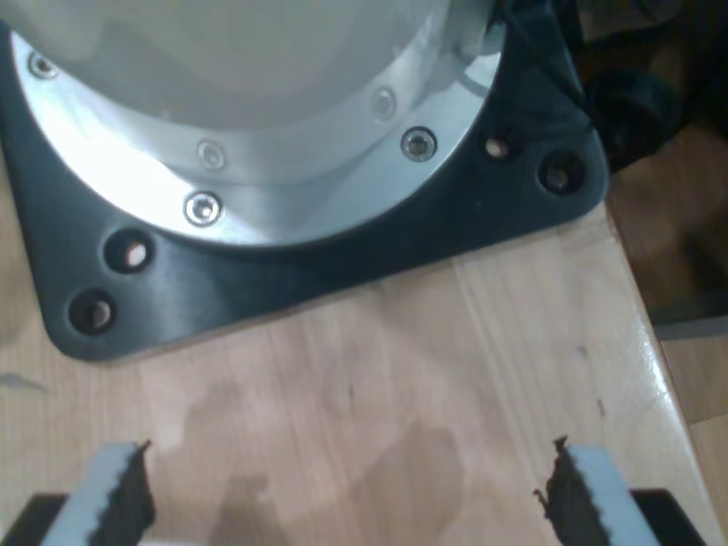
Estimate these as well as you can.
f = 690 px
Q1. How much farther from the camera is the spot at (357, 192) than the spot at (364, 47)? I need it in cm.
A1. roughly 4.4 centimeters

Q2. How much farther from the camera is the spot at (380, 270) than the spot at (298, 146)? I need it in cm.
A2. roughly 2.3 centimeters

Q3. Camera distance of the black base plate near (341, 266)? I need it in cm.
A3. roughly 17.6 centimeters

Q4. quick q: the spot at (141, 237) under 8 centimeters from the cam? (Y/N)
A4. N

